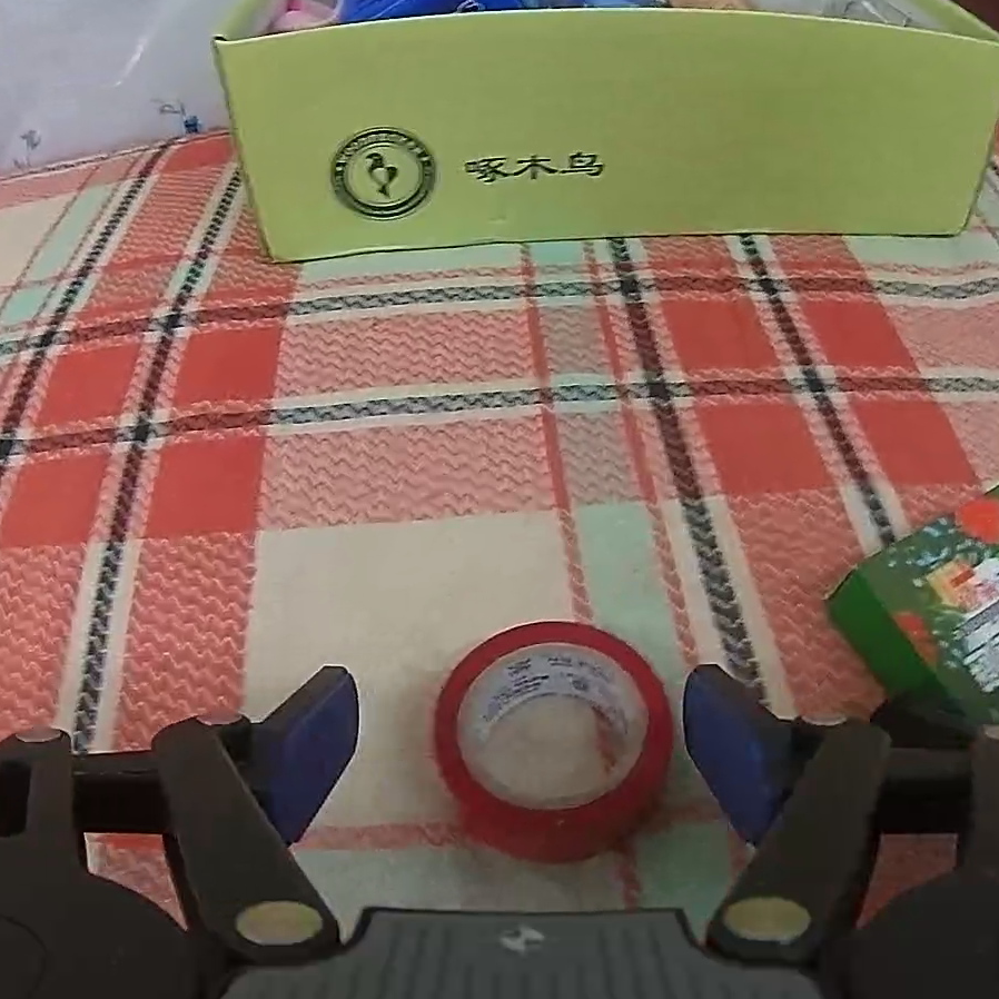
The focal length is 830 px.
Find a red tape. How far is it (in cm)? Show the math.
Position in the image: (541, 659)
Opposite edges: (448, 786), (664, 693)
Apparent span = √((664 − 448)² + (786 − 693)²) = 235 px
True span ≈ 4.6 cm
Distance = focal length × true span ÷ apparent span = 830 × 4.6 ÷ 235 = 16.2 cm
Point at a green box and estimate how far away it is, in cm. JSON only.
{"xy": [671, 121], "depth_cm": 25.1}
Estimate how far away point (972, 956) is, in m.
0.050
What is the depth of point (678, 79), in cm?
23.9
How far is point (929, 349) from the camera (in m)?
0.255
